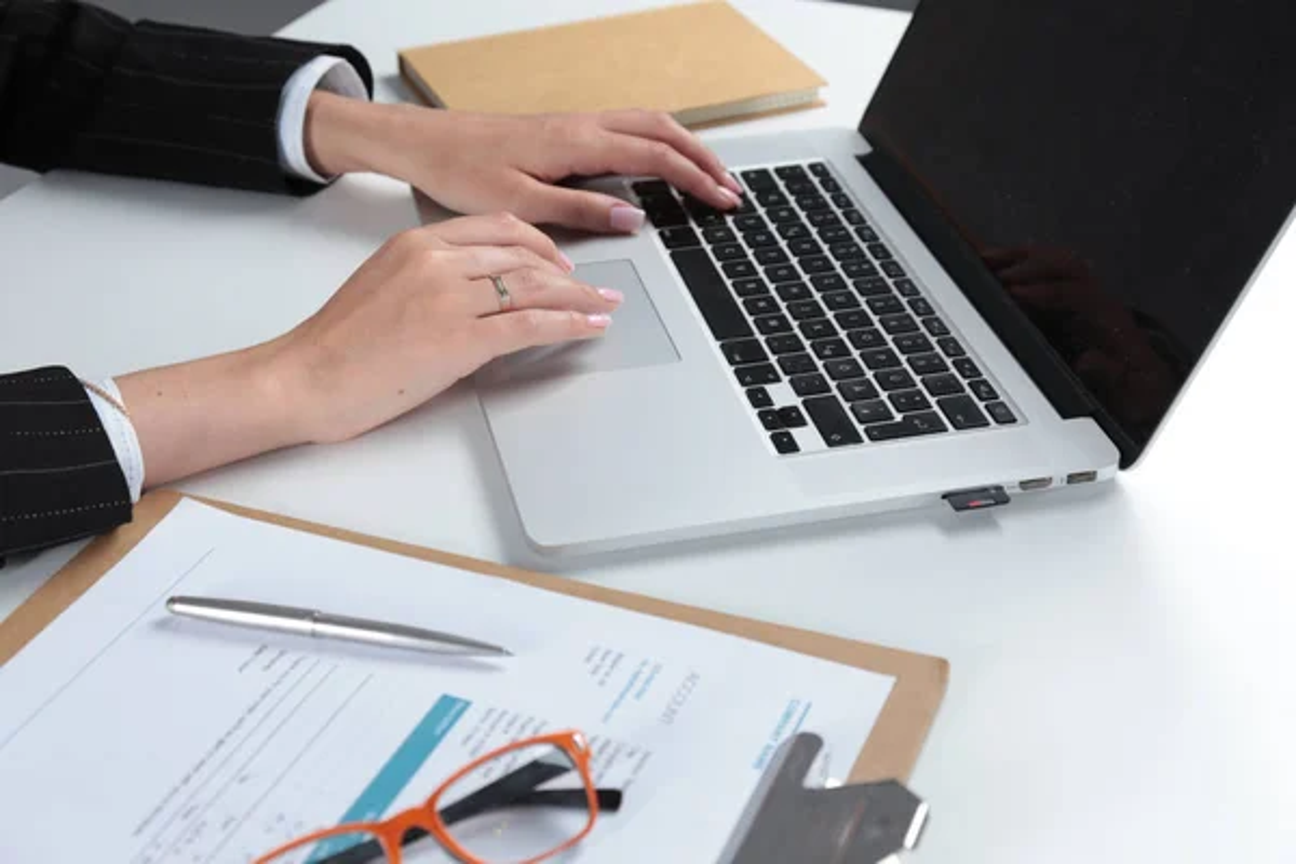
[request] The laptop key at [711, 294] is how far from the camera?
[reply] About 0.976 meters
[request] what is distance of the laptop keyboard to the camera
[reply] About 0.959 meters
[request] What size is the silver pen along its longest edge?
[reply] About 0.131 meters
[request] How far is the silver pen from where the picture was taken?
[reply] About 0.773 meters
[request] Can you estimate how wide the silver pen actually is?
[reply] About 0.008 meters
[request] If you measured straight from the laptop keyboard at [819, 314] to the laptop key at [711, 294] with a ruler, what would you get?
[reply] About 0.054 meters
